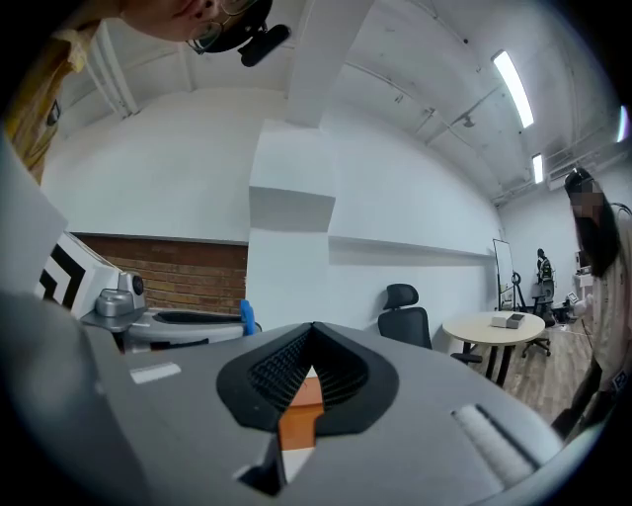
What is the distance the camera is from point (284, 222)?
28.79 inches

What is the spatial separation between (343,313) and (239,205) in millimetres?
926

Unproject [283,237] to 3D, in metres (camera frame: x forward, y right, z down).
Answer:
(0.742, -0.157, -0.063)

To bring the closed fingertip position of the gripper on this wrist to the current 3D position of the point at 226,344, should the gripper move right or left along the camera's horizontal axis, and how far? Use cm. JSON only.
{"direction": "left", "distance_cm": 3.9}

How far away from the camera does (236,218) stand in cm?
75.2

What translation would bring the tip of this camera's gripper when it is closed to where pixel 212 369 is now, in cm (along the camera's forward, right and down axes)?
(-6.4, -3.3, -0.6)

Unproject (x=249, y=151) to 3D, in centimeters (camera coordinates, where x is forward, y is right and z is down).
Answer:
(85.0, -44.0, -66.2)

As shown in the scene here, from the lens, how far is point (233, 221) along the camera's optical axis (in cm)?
74.4

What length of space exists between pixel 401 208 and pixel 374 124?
108.7 centimetres

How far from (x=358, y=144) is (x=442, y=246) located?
3.940 ft

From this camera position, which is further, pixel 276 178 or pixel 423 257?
pixel 423 257

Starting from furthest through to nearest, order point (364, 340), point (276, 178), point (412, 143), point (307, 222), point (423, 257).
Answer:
1. point (412, 143)
2. point (423, 257)
3. point (307, 222)
4. point (276, 178)
5. point (364, 340)

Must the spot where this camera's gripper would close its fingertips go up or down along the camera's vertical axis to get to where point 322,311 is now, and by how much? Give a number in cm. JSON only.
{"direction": "down", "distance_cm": 26.1}

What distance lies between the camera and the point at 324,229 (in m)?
0.80

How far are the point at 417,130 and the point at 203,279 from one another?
2.78m

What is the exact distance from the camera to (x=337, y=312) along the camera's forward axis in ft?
3.03

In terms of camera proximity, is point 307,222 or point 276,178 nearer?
point 276,178

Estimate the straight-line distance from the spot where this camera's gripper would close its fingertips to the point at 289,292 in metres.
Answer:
0.62

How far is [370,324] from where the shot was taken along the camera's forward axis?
3.169 feet

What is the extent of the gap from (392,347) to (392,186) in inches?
51.86

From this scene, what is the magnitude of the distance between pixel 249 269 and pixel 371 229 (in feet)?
2.50

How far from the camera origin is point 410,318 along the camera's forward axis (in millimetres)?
939

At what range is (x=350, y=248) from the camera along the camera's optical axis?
1030 millimetres

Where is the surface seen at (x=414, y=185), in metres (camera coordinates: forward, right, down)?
(1.200, 0.946, -0.616)

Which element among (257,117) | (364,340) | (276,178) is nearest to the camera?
(364,340)

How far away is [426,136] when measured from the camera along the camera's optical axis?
4.883ft

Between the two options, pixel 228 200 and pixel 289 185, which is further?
pixel 228 200
